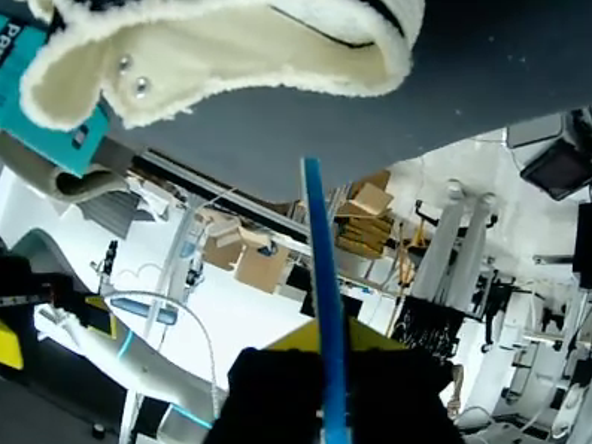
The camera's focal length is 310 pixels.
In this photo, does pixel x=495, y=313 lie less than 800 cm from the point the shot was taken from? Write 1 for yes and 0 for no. 1
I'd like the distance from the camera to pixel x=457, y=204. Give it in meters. roughly 1.875 m
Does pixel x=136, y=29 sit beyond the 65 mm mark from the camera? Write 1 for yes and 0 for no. 1
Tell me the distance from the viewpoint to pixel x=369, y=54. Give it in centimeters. roughly 14.5 cm
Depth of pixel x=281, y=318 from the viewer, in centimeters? roughly 339.3 cm
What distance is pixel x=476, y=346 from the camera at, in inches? roughly 136.9 in
